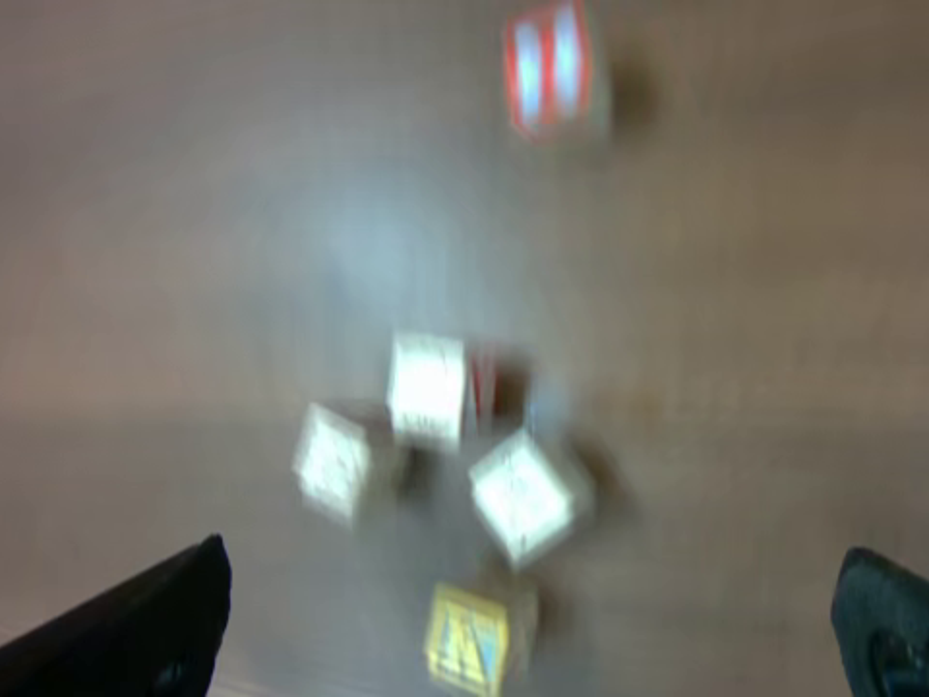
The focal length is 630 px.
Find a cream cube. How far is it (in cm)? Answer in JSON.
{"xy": [531, 481], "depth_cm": 22.1}
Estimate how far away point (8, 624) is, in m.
0.378
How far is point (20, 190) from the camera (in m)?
0.394
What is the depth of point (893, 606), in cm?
8.0
